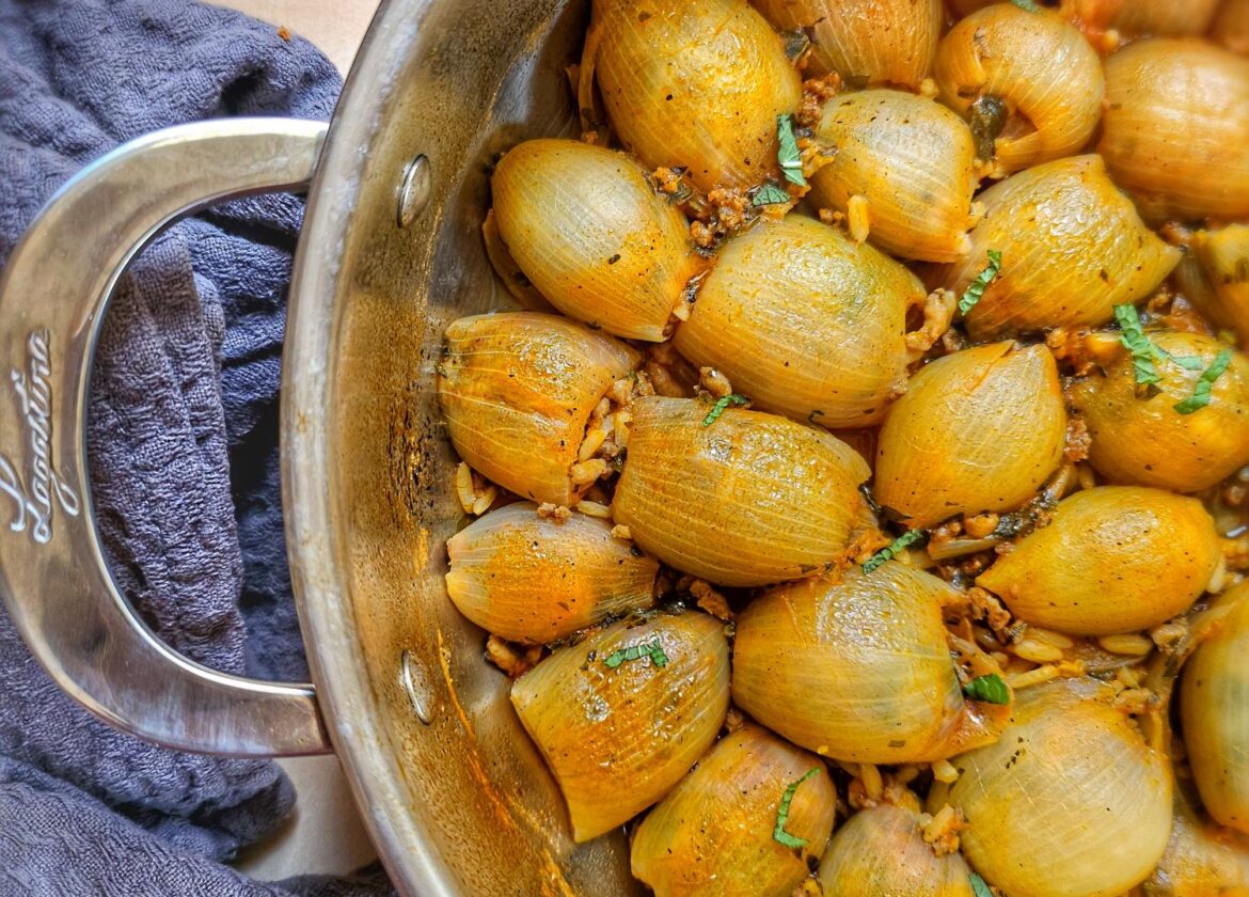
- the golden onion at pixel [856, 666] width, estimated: 34 mm.
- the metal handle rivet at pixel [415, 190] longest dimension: 12 mm.
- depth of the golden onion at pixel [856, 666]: 214 mm.
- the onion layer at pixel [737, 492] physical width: 28 mm.
